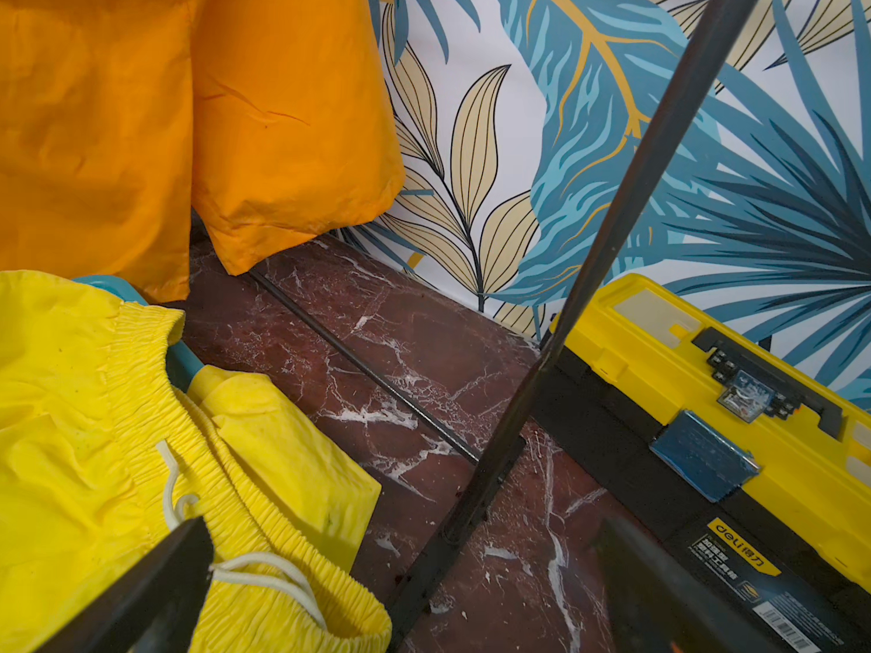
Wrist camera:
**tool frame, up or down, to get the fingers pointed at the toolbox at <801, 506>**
Down.

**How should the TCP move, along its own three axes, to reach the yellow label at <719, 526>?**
Right: 11.9 in, then down: 9.8 in, then forward: 7.5 in.

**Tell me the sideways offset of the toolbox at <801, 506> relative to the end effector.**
Right: 12.6 in.

